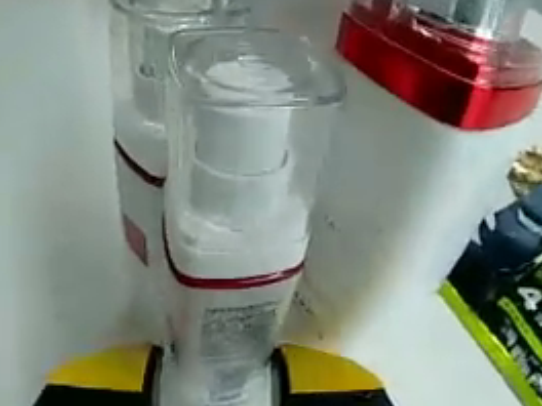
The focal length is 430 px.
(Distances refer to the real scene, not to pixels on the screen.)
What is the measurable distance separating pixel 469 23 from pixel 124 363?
0.103 meters

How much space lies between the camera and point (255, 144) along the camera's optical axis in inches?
2.47

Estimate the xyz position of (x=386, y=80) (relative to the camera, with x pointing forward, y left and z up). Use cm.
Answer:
(7.1, -2.1, 2.0)

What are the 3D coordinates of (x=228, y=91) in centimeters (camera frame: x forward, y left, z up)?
(6.0, 0.6, 1.6)

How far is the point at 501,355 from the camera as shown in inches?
6.62

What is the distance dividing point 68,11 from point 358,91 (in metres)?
0.429

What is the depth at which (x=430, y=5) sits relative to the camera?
0.066 meters

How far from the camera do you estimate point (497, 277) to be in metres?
0.200

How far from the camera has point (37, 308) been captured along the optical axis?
0.154 meters

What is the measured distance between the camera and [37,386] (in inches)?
5.16

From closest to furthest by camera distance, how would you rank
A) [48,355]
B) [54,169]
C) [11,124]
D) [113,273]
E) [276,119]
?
[276,119], [48,355], [113,273], [54,169], [11,124]

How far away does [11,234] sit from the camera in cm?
17.7

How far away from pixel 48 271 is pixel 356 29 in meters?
0.158

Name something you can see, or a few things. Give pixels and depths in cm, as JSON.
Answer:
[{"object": "small pump bottle", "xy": [235, 230], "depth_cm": 7.3}]

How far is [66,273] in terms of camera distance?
17.0 cm

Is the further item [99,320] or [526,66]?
[99,320]

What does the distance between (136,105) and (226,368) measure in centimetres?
6.8

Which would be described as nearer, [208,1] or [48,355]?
[208,1]
